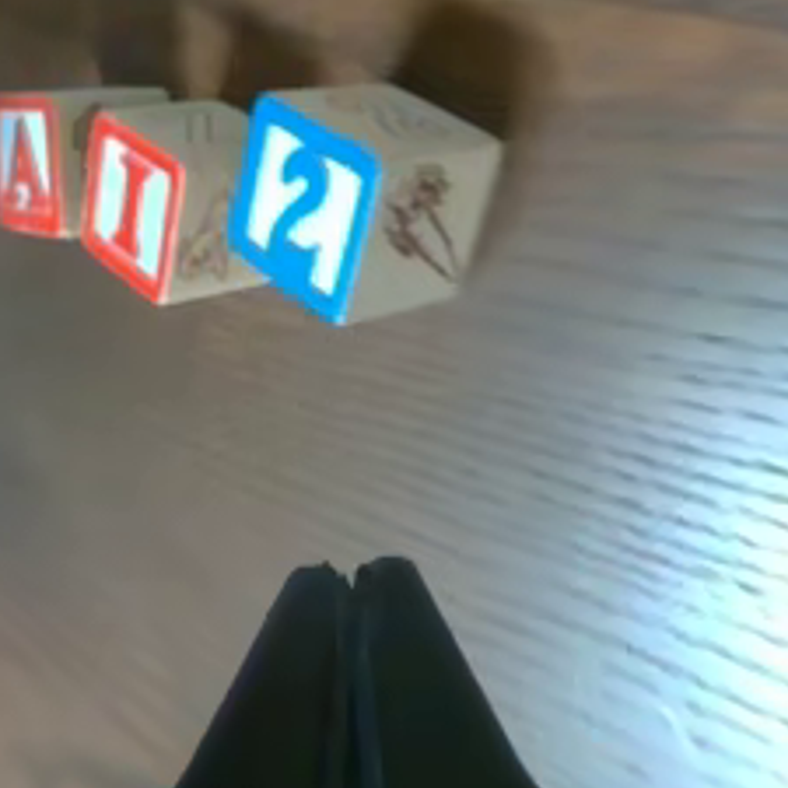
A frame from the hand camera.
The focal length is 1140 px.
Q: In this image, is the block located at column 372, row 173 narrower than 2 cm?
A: No
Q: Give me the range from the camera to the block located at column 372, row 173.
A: 17.0 cm, roughly.
